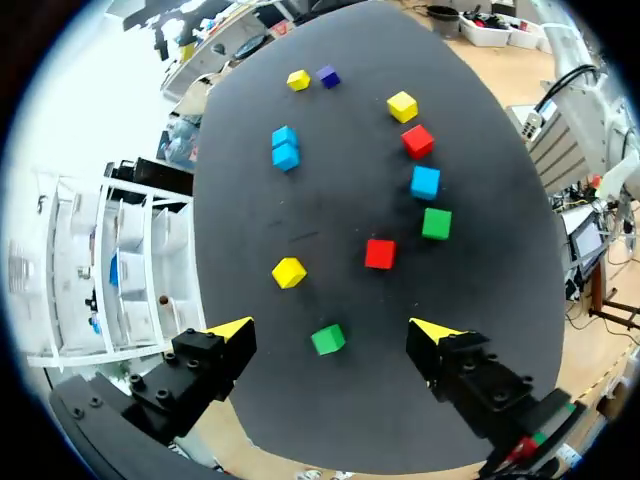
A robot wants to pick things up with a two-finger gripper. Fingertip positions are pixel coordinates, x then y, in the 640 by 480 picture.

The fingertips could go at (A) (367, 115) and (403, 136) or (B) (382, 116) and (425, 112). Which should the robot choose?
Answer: B

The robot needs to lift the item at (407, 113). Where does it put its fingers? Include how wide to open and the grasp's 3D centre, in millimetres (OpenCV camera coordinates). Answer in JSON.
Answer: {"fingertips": [[386, 124], [415, 97]], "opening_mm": 73, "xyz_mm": [106, -198, 252]}

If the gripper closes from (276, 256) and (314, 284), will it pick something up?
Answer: Yes

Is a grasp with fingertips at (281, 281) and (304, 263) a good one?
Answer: Yes

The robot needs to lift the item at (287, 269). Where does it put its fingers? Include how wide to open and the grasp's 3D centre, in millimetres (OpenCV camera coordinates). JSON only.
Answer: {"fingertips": [[274, 264], [311, 287]], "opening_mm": 72, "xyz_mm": [-56, 46, 306]}

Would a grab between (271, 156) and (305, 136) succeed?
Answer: Yes

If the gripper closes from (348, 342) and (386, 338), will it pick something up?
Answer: No

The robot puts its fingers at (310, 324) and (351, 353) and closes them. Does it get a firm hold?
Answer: Yes

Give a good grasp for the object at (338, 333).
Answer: [[326, 319], [341, 352]]

